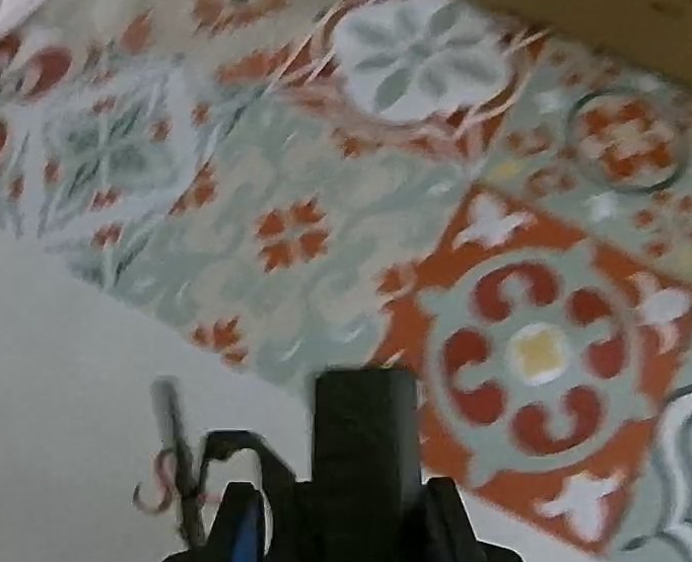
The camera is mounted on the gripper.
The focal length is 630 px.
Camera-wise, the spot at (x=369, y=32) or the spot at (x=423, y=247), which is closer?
the spot at (x=423, y=247)
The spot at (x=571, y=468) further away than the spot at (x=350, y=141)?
no
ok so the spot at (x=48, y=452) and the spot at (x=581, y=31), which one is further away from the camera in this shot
the spot at (x=581, y=31)
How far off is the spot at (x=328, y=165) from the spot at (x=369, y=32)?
approximately 2.9 inches
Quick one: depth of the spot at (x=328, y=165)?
approximately 9.0 inches
